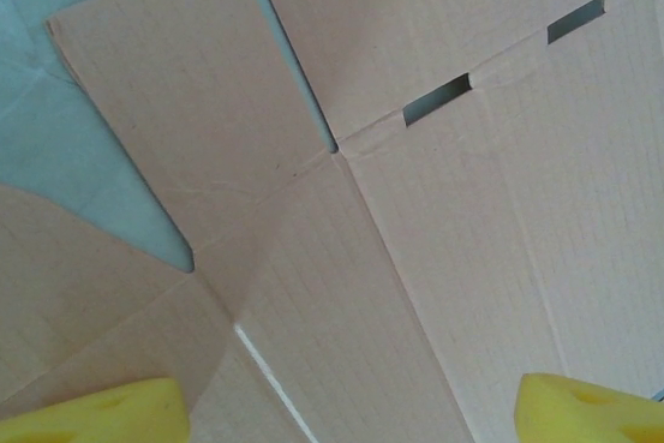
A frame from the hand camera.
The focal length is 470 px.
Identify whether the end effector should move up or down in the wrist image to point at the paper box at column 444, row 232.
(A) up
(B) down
(A) up
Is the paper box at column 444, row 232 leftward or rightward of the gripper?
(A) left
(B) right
(B) right
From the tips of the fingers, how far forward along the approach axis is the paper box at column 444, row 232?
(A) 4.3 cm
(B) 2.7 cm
(A) 4.3 cm
